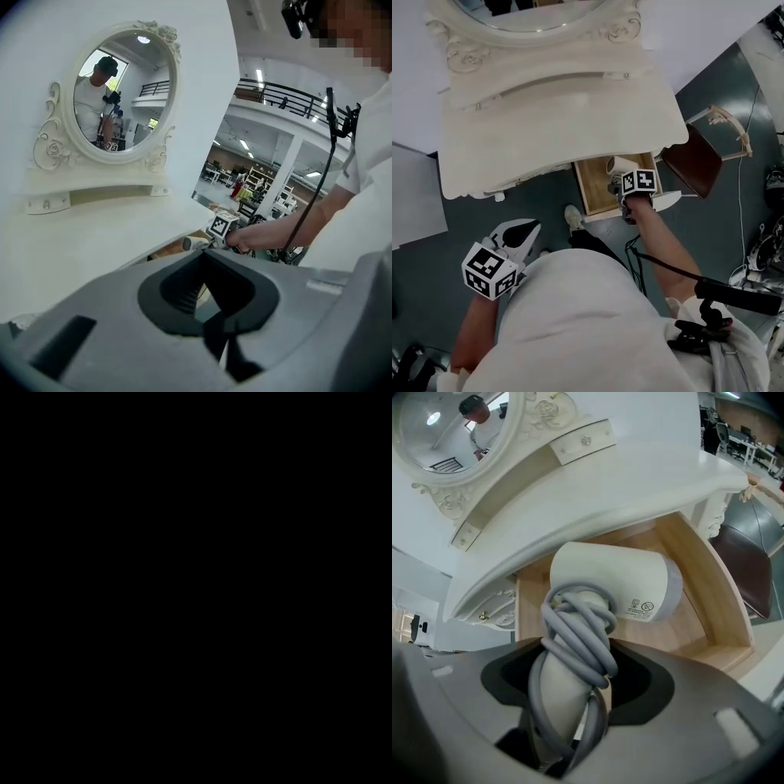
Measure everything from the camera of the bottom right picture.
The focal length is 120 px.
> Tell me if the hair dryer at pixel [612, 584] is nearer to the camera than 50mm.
No.
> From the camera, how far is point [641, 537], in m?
I'd say 0.228m.
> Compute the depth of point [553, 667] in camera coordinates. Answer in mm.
Roughly 62mm from the viewpoint.
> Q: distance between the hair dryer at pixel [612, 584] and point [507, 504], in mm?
Estimated: 478mm.
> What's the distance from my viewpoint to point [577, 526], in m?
It's about 0.131m away.
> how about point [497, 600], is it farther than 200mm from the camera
Yes.
